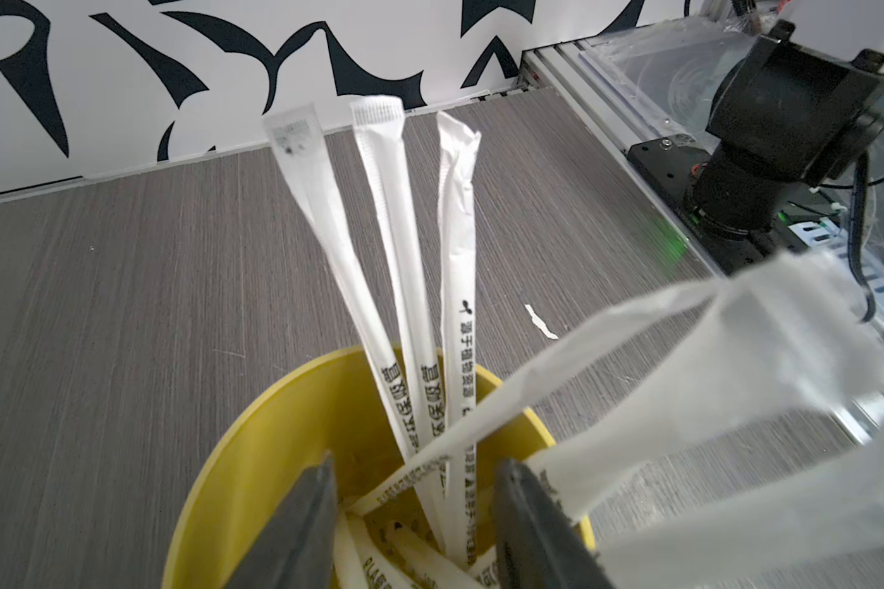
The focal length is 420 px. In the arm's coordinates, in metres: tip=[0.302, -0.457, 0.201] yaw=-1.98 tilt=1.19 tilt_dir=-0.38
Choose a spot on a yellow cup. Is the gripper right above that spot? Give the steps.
Yellow cup: pixel (317, 414)
Going straight down, the gripper lands at: (437, 581)
Offset right in the picture ≈ -0.038 m
Offset up in the picture ≈ 0.036 m
Picture right, in the arm's axes = (cos(yaw), sin(yaw)) = (cos(-1.98), sin(-1.98)) = (-0.398, -0.917)
Picture up, in the arm's axes = (-sin(yaw), cos(yaw)) = (0.917, -0.398)
Move = offset right · picture right + offset up · picture up = -0.038 · (-0.398, -0.917) + 0.036 · (0.917, -0.398) = (0.048, 0.021) m
Goal = tip + move = (0.302, -0.457) + (0.048, 0.021) = (0.350, -0.436) m
Distance to move = √(0.048² + 0.021²) = 0.052 m
Lined up (within 0.02 m)? 0.052 ≥ 0.02, so no
